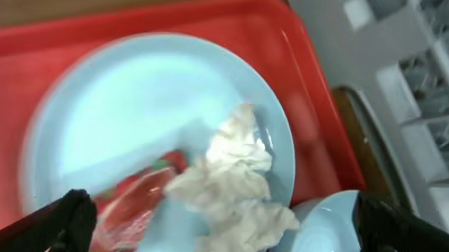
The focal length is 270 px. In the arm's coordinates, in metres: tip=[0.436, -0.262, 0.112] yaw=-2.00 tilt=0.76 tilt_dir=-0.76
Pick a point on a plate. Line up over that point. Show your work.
Plate: at (141, 107)
Where the gripper would land: (179, 190)
Offset right in the image ≈ -0.030 m
Offset up in the image ≈ 0.060 m
Image right, in the arm's axes = (cos(yaw), sin(yaw)) = (cos(-2.00), sin(-2.00)) = (-0.416, -0.909)
Image up, in the arm's axes = (-sin(yaw), cos(yaw)) = (0.909, -0.416)
Move = offset right · image right + offset up · image up = -0.030 · (-0.416, -0.909) + 0.060 · (0.909, -0.416) = (0.067, 0.002) m
Target = tip + move = (0.436, -0.262) + (0.067, 0.002) = (0.503, -0.260) m
Length of the move = √(0.067² + 0.002²) = 0.067 m
Lined up before moving (within 0.02 m)? 0.067 ≥ 0.02, so no
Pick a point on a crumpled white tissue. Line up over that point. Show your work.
Crumpled white tissue: at (237, 182)
Where the gripper would land: (179, 190)
Offset right in the image ≈ 0.041 m
Offset up in the image ≈ 0.006 m
Image right, in the arm's axes = (cos(yaw), sin(yaw)) = (cos(-2.00), sin(-2.00)) = (-0.416, -0.909)
Image up, in the arm's axes = (-sin(yaw), cos(yaw)) = (0.909, -0.416)
Move = offset right · image right + offset up · image up = 0.041 · (-0.416, -0.909) + 0.006 · (0.909, -0.416) = (-0.012, -0.040) m
Target = tip + move = (0.436, -0.262) + (-0.012, -0.040) = (0.424, -0.302) m
Length of the move = √((-0.012)² + (-0.040)²) = 0.042 m
Lined up before moving (within 0.02 m)? 0.042 ≥ 0.02, so no
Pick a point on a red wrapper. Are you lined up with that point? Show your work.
Red wrapper: at (137, 199)
Where the gripper would land: (179, 190)
Offset right in the image ≈ -0.027 m
Offset up in the image ≈ -0.006 m
Image right, in the arm's axes = (cos(yaw), sin(yaw)) = (cos(-2.00), sin(-2.00)) = (-0.416, -0.909)
Image up, in the arm's axes = (-sin(yaw), cos(yaw)) = (0.909, -0.416)
Move = offset right · image right + offset up · image up = -0.027 · (-0.416, -0.909) + (-0.006) · (0.909, -0.416) = (0.006, 0.027) m
Target = tip + move = (0.436, -0.262) + (0.006, 0.027) = (0.442, -0.235) m
Length of the move = √(0.006² + 0.027²) = 0.028 m
Lined up (within 0.02 m)? 0.028 ≥ 0.02, so no
